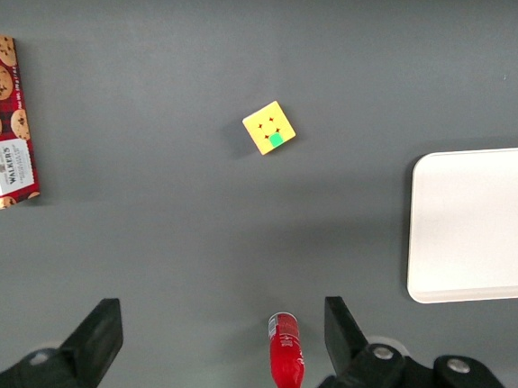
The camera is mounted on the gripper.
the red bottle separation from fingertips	38.8 cm
